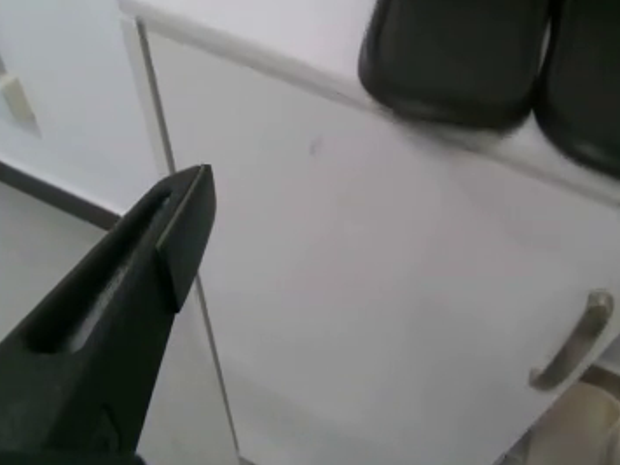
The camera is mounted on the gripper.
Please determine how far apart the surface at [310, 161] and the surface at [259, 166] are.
Approx. 0.032 m

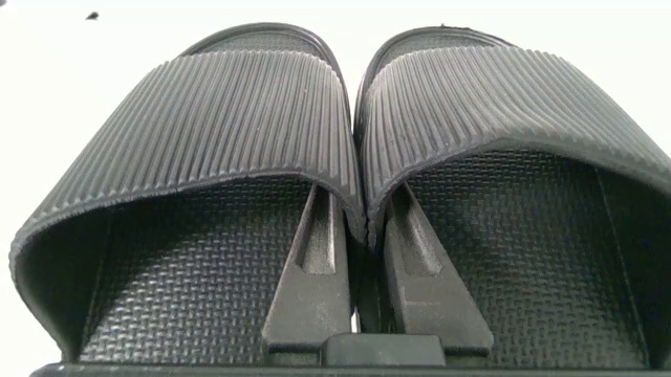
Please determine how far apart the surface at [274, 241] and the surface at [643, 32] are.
Approx. 0.307 m

